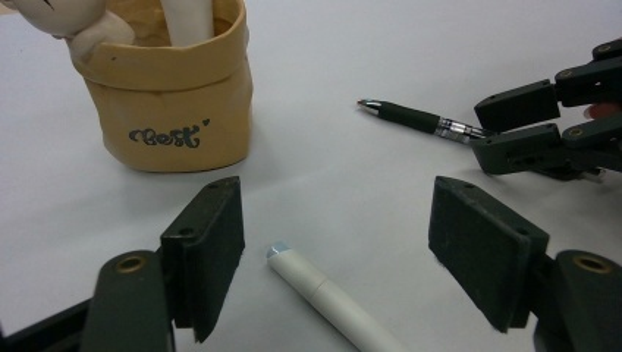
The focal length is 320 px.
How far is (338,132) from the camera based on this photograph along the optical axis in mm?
214

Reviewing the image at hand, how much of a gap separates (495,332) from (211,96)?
6.44 inches

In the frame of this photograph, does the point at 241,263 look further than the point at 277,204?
No

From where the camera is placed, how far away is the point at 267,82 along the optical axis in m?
0.246

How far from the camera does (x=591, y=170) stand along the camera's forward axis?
0.190 m

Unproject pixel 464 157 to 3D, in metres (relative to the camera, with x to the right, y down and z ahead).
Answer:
(0.100, -0.012, 0.205)

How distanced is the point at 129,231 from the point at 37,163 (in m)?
0.080

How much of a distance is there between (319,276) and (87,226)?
12.0 cm

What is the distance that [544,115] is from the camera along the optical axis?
0.185 metres

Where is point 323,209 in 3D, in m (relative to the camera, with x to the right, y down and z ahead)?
(0.008, 0.018, 0.174)

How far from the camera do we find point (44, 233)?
0.156 metres

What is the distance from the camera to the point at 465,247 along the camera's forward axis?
0.271 feet

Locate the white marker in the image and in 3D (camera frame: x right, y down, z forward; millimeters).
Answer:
(330,294), at (9, 49, 131)

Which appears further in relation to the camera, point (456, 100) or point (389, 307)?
point (456, 100)

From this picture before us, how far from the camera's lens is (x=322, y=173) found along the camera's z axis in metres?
0.190

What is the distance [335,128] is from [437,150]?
2.72 inches

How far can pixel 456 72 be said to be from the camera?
0.885ft

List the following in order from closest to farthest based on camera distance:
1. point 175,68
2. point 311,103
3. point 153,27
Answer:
1. point 175,68
2. point 153,27
3. point 311,103
